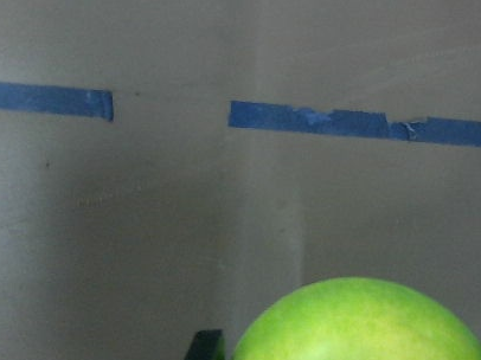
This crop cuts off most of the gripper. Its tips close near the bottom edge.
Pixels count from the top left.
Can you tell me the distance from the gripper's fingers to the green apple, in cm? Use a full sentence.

The Euclidean distance from the gripper fingertips to the green apple is 2.6 centimetres.

